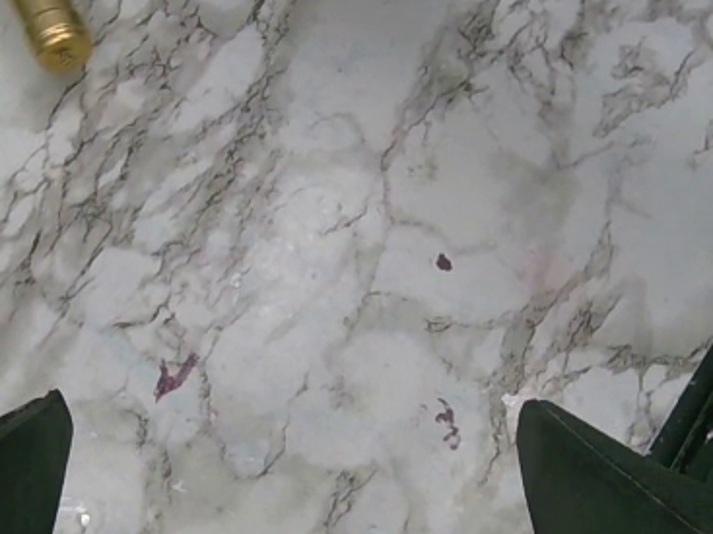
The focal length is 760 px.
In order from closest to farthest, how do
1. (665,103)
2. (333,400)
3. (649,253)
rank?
(333,400), (649,253), (665,103)

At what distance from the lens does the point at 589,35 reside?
1.503 ft

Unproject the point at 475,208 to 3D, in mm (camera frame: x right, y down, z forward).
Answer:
(62, -30, 410)

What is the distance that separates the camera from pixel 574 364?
1.286ft

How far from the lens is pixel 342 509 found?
349 mm

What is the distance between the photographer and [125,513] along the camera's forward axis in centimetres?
33.1

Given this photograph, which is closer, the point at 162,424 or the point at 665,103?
the point at 162,424

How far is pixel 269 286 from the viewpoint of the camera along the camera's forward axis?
1.235 feet

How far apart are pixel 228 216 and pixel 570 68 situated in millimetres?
216

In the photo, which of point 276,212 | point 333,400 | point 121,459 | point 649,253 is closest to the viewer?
point 121,459

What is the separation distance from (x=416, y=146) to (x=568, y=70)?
0.11 m

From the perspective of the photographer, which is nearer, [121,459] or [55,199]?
[121,459]

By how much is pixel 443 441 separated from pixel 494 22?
242 mm

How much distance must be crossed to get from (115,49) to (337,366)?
203 millimetres

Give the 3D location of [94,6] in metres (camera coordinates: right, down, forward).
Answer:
(-0.140, -0.138, 0.408)

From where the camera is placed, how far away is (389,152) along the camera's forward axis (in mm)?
411

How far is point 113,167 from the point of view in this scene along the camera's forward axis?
38.2 centimetres

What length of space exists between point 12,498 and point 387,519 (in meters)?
0.26

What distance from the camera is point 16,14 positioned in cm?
35.9

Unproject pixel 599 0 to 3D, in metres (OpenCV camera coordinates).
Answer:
(0.144, -0.157, 0.467)

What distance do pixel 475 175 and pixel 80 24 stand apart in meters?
0.21

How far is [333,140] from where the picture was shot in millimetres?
408

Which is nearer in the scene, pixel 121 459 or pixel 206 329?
pixel 121 459
